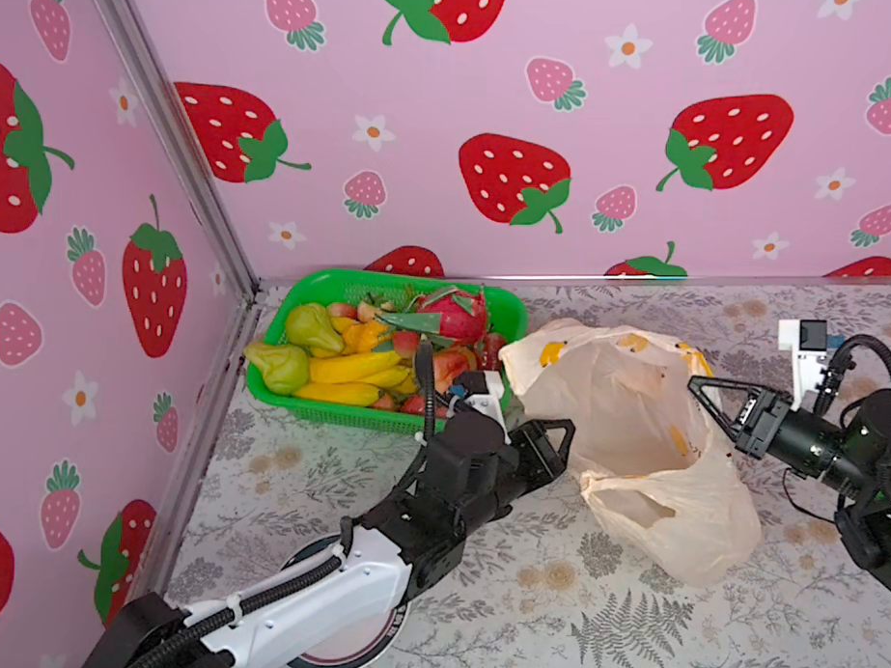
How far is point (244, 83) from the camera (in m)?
0.979
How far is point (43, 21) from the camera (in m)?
0.779
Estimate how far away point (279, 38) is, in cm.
93.6
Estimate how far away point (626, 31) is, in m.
0.944
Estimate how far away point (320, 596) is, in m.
0.521
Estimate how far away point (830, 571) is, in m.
0.908
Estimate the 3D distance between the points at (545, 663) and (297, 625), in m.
0.419
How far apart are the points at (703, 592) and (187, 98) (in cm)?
98.0
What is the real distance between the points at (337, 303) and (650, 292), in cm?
52.9
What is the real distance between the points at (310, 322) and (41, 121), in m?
0.401
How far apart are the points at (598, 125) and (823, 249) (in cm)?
47.6
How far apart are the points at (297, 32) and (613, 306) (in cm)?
62.9
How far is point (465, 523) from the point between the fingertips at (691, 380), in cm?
27.8
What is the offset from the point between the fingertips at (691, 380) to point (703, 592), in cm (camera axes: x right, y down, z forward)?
4.4, 27.4, 14.4
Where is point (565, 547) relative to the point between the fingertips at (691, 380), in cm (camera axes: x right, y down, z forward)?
-12.9, 23.0, 18.5
